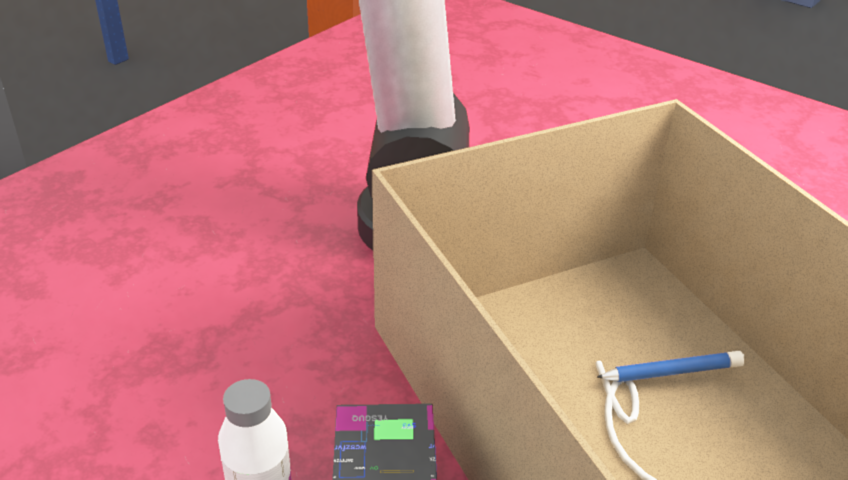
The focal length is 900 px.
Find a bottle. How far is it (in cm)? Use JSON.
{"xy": [252, 435], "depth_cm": 58.0}
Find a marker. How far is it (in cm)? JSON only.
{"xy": [675, 366], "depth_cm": 75.0}
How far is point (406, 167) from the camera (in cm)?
72.1
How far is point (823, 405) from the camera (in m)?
0.735
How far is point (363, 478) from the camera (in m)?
0.593
